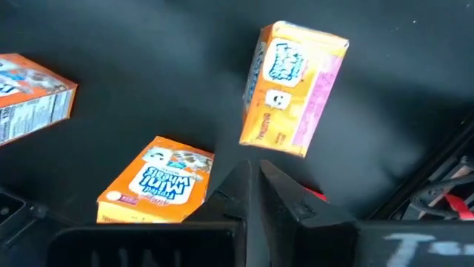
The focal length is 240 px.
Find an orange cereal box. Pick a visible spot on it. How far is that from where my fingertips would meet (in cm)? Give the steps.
Where the fingertips would meet: pixel (259, 174), depth ≈ 10.9 cm
Orange cereal box: pixel (300, 53), depth ≈ 11.5 cm
Forward = object depth - fingertip depth = 11.5 - 10.9 = 0.6 cm
Right of the fingertips ≈ 2.0 cm
Down from the fingertips ≈ -5.7 cm
Distance = sqrt(forward^2 + right^2 + down^2) = sqrt(0.6^2 + 2.0^2 + (-5.7)^2) = 6.1 cm
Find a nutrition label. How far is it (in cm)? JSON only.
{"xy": [27, 116], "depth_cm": 21.4}
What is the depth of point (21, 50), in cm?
25.6
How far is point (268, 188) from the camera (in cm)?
8.3
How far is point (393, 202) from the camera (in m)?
0.285
